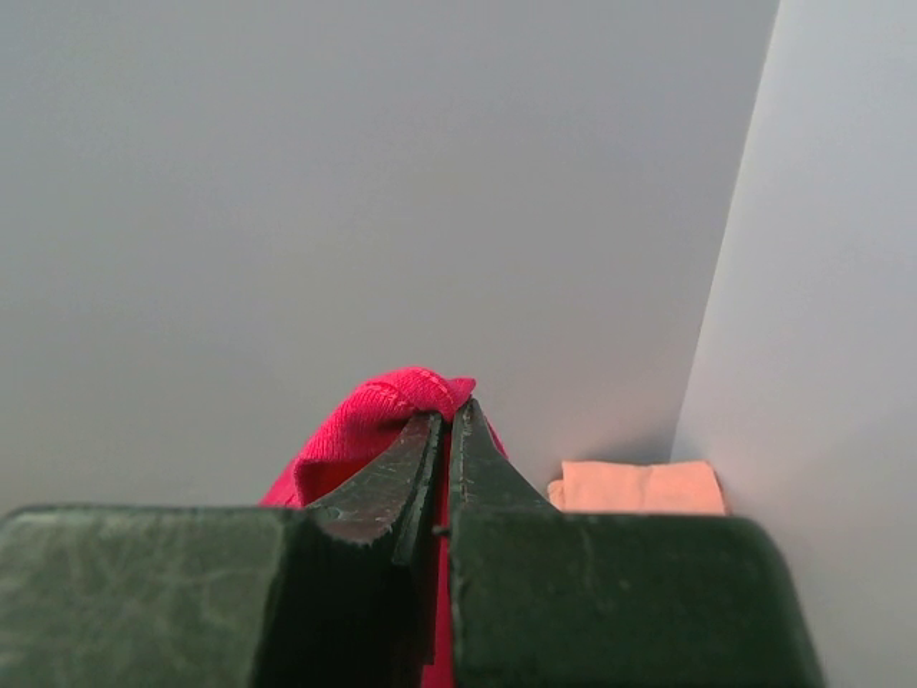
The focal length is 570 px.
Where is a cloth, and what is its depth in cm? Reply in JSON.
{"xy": [593, 486], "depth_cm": 82.3}
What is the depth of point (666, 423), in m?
0.874
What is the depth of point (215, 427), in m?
0.635
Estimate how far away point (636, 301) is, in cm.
71.8
